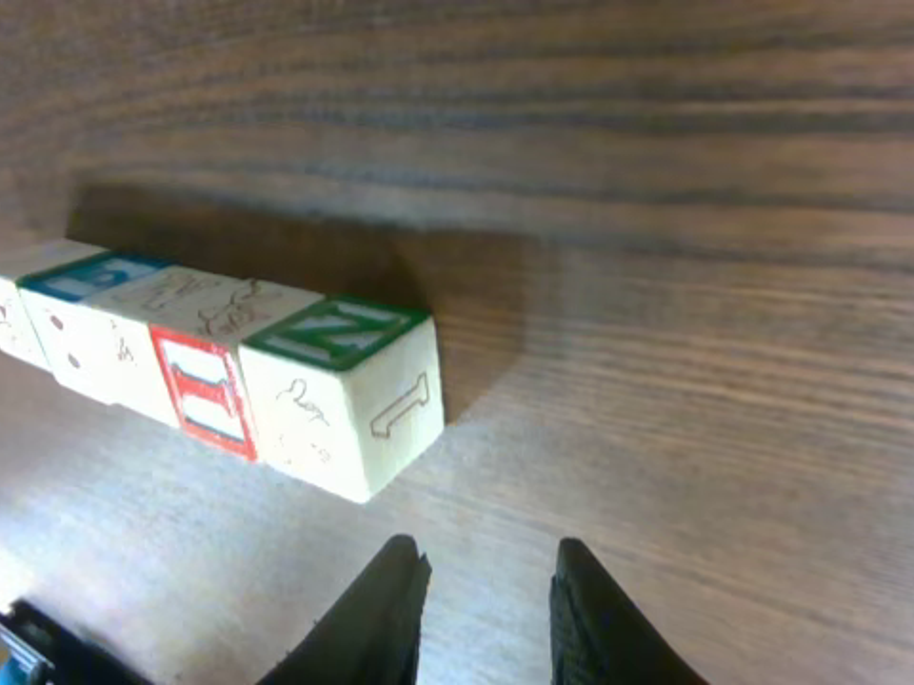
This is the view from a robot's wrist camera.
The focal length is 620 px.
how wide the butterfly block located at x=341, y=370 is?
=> 1.6 inches
